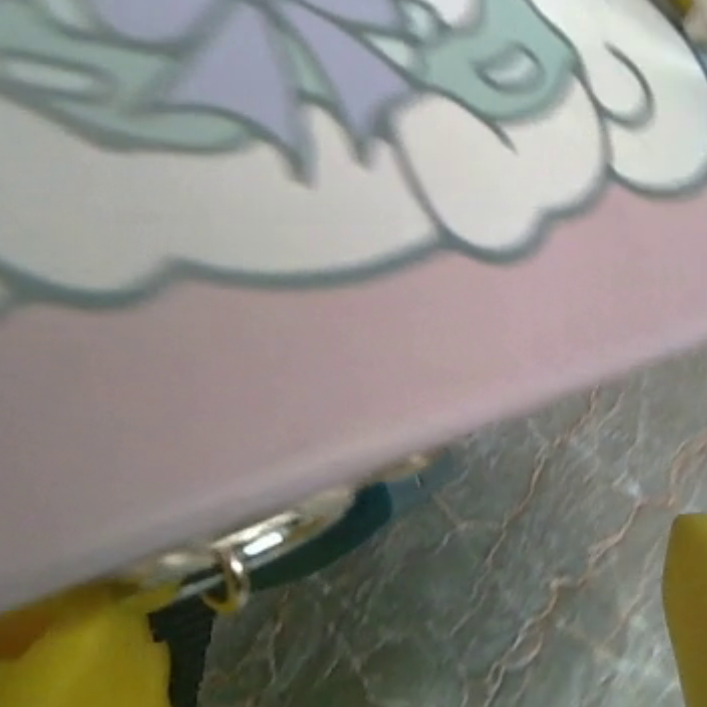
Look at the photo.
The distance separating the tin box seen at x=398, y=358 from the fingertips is 55 millimeters.
